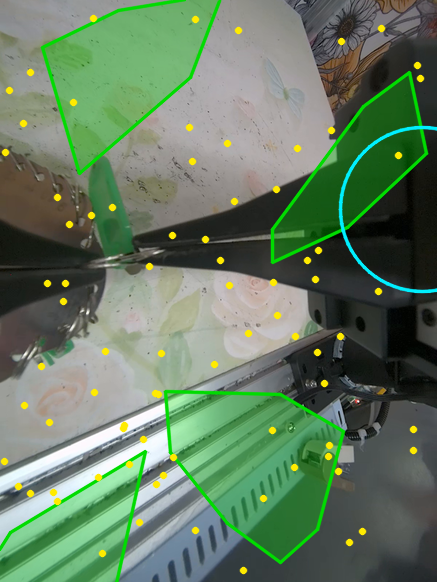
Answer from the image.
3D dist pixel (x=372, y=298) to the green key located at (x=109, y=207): 93 mm
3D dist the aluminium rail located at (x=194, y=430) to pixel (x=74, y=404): 95 mm
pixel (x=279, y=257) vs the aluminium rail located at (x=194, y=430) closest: pixel (x=279, y=257)
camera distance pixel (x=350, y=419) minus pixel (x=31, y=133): 166 mm
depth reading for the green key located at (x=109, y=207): 97 mm
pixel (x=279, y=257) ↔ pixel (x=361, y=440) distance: 371 mm
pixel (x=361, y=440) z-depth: 337 mm
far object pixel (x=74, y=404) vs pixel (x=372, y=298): pixel (x=74, y=404)
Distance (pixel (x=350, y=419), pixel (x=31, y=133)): 455 mm
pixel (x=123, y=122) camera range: 227 mm
